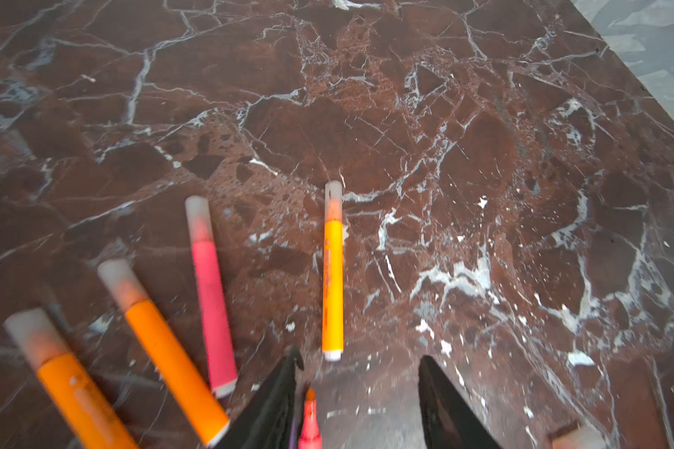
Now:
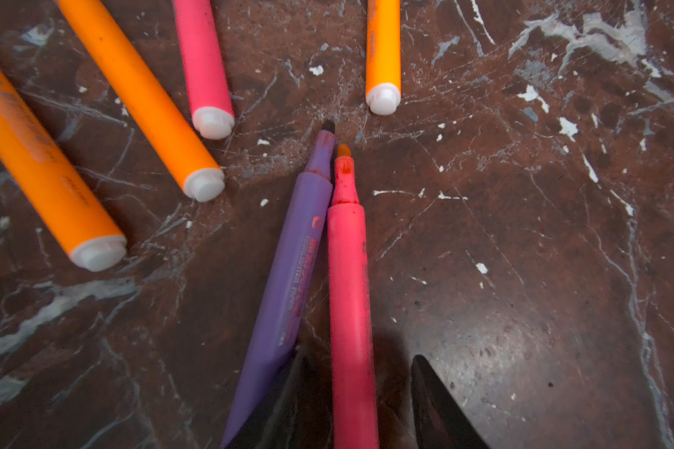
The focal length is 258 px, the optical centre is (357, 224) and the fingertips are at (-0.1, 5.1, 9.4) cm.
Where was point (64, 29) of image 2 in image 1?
[120, 316]
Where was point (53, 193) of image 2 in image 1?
out of view
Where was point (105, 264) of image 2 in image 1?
out of view
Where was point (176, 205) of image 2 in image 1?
[196, 445]
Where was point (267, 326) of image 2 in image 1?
out of view
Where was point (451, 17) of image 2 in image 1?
[375, 275]
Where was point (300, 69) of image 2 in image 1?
[279, 327]
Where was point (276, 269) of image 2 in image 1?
out of view
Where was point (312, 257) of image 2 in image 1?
out of view
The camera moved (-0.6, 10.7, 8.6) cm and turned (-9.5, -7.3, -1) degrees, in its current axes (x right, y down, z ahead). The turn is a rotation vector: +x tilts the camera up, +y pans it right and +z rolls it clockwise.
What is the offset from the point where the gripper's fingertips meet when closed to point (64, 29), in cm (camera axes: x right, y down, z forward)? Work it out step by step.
In image 1: (120, 316)
Lens distortion: small, but non-square pixels can throw off triangulation
Estimated depth ~ 11.5 cm
Right of the camera ~ -13.1 cm
Down from the camera ~ -8.2 cm
From the fingertips = (right, down, depth) - fingertips = (-13.1, -8.2, 11.5) - (-0.1, 5.1, 9.4) = (-13.0, -13.3, 2.1) cm
If I closed now, would that point be between the fingertips? no
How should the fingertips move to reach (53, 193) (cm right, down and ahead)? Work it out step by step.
In image 1: out of view, so can't triangulate
Estimated depth ~ 9.0 cm
Right of the camera = (x - centre x) * depth / focal length = (53 - 357) * 9.0 / 258 = -10.6 cm
Down from the camera = (y - centre y) * depth / focal length = (193 - 224) * 9.0 / 258 = -1.1 cm
From the fingertips = (right, down, depth) - fingertips = (-10.6, -1.1, 9.0) - (-0.1, 5.1, 9.4) = (-10.5, -6.2, -0.4) cm
If I closed now, would that point be between the fingertips? no
